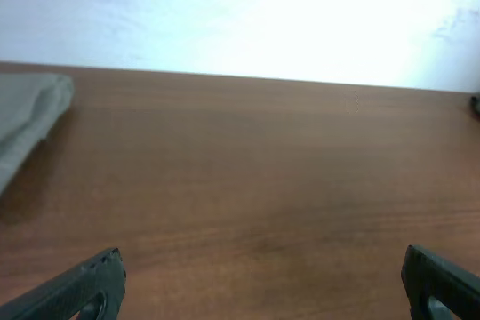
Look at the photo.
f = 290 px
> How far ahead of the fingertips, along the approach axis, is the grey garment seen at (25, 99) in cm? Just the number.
26.1
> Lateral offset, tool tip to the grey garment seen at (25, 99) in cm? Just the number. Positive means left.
+28.2
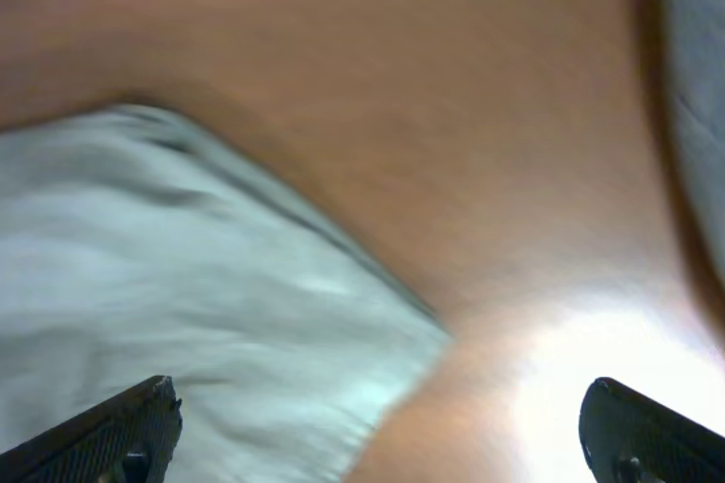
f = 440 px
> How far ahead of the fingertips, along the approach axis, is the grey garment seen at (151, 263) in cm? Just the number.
23.3
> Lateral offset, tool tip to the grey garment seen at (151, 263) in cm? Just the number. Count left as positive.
+18.3
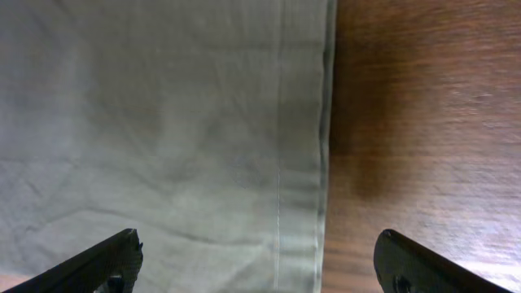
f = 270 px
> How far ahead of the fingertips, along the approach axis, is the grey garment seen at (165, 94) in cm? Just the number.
7.2
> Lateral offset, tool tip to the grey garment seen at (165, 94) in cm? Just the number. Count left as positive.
+5.1
